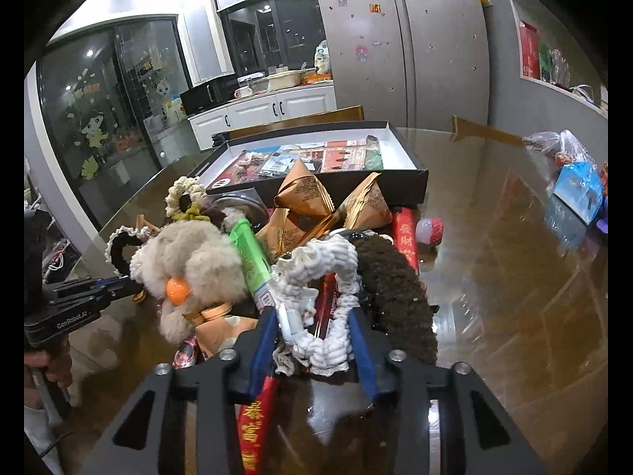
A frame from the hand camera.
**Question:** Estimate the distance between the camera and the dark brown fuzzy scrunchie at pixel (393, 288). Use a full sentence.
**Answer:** In this image, the depth of the dark brown fuzzy scrunchie at pixel (393, 288) is roughly 0.111 m.

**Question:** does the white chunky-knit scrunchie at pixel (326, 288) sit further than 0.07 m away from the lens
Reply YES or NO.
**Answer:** YES

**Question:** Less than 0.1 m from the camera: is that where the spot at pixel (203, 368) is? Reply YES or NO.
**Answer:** YES

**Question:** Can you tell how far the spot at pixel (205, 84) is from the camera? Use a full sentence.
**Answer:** The camera is separated from the spot at pixel (205, 84) by 1.291 m.

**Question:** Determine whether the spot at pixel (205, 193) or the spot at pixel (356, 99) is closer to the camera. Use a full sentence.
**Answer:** Of the spot at pixel (205, 193) and the spot at pixel (356, 99), the one in front from the camera's view is the spot at pixel (205, 193).

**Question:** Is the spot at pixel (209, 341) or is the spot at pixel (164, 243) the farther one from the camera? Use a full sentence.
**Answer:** Checking the spot at pixel (209, 341) against the spot at pixel (164, 243), the farther from the camera turns out to be the spot at pixel (164, 243).

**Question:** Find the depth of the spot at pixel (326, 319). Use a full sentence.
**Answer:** The distance between the lens and the spot at pixel (326, 319) is 0.123 m.

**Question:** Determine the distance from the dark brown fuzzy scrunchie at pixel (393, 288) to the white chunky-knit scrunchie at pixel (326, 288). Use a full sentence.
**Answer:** The straight-line distance between the dark brown fuzzy scrunchie at pixel (393, 288) and the white chunky-knit scrunchie at pixel (326, 288) is 0.040 m.

